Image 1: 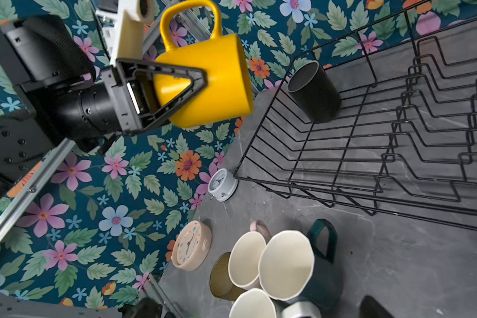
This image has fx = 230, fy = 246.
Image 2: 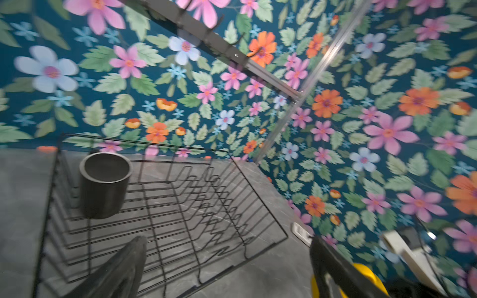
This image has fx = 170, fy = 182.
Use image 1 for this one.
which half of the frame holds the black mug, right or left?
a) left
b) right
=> b
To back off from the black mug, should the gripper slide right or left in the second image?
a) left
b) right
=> b
